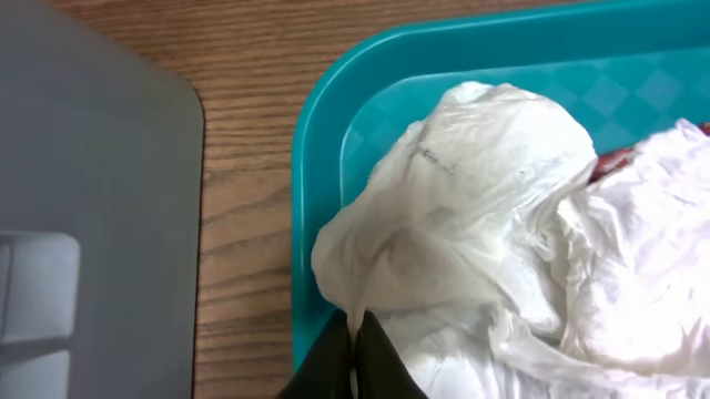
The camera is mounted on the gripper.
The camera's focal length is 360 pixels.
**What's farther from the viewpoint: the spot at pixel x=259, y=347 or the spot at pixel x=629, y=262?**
The spot at pixel x=259, y=347

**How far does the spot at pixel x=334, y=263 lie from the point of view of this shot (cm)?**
11.1 cm

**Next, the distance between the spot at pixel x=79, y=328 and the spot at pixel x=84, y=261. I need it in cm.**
1.9 cm

